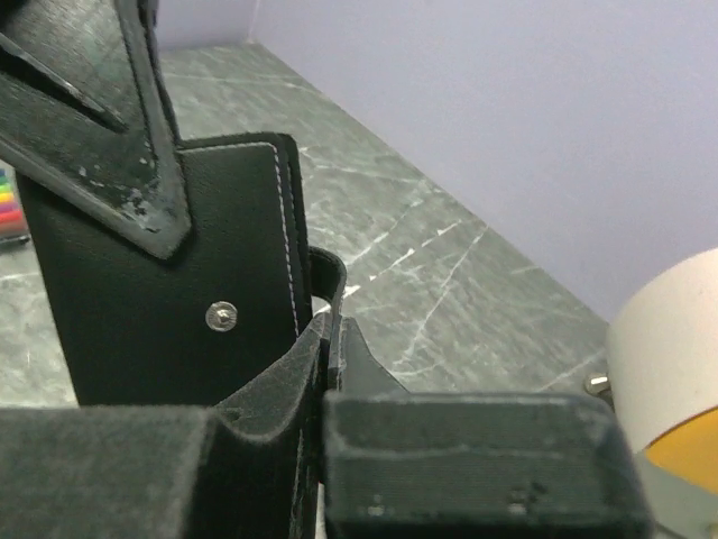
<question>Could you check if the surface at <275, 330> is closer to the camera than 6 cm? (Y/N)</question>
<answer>N</answer>
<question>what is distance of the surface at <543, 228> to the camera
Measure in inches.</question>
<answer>26.8 in</answer>
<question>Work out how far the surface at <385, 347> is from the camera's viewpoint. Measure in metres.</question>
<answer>0.509 m</answer>
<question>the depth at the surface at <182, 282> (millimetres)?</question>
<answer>138 mm</answer>
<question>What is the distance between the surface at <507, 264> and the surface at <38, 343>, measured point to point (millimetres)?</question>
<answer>555 mm</answer>
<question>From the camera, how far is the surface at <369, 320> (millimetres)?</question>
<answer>525 mm</answer>
